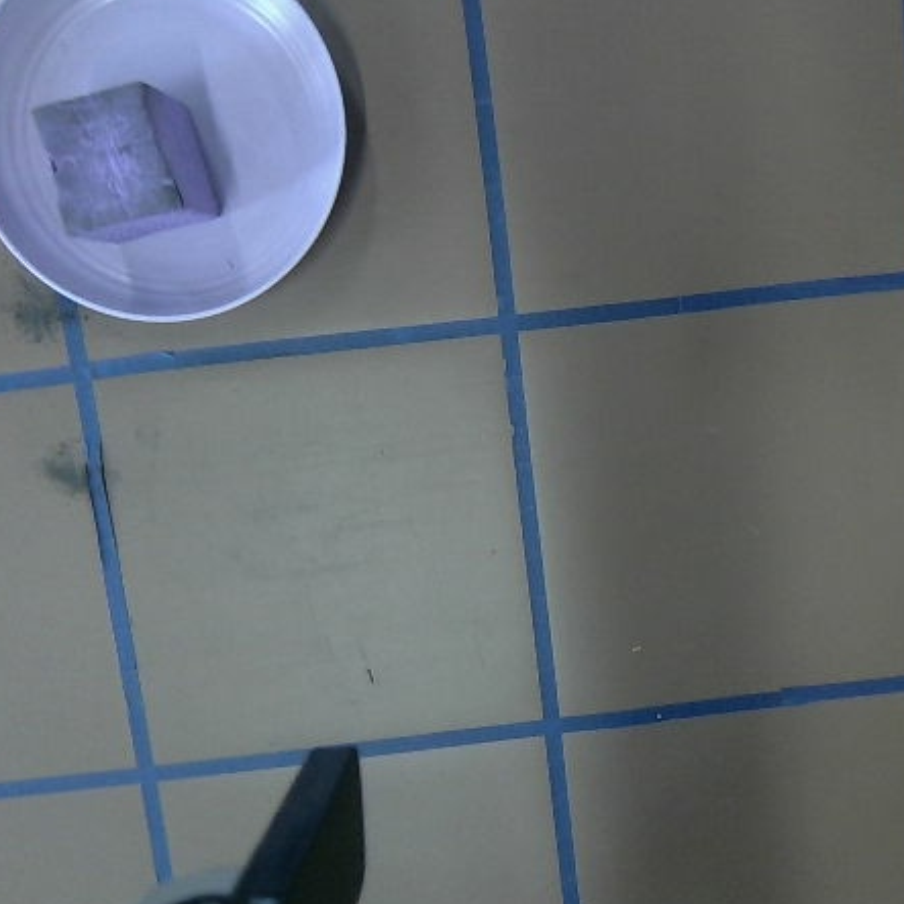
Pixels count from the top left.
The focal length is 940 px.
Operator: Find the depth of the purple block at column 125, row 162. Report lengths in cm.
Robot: roughly 45.8 centimeters
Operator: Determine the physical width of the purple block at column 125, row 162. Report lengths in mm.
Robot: roughly 74 millimeters
